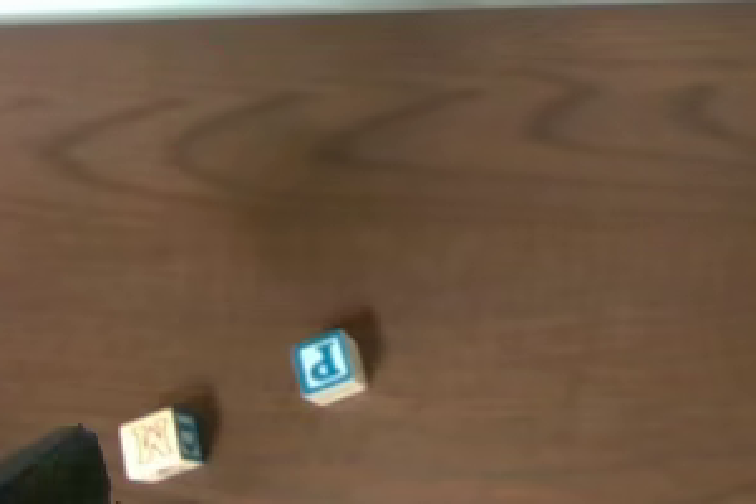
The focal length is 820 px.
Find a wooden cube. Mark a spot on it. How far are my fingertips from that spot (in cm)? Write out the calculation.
Where the fingertips would meet: pixel (492, 487), depth ≈ 9.5 cm
Wooden cube: pixel (162, 447), depth ≈ 43.7 cm
Forward = object depth − fingertip depth = 43.7 − 9.5 = 34.2 cm
Right of the fingertips ≈ -17.8 cm
Down from the fingertips ≈ 10.5 cm
Distance = √(forward² + right² + down²) = √(34.2² + (-17.8)² + 10.5²) = 40.0 cm
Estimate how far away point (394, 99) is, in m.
0.542
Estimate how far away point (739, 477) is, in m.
0.427
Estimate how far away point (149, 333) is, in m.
0.496
